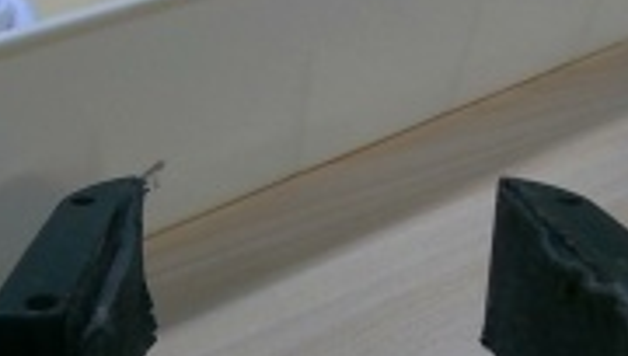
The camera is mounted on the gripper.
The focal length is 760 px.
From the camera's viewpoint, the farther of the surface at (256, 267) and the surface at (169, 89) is the surface at (256, 267).
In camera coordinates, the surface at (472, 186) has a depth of 229 millimetres.
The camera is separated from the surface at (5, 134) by 154 millimetres.
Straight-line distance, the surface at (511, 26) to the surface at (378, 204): 68 millimetres.
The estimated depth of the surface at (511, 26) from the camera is 232 millimetres.
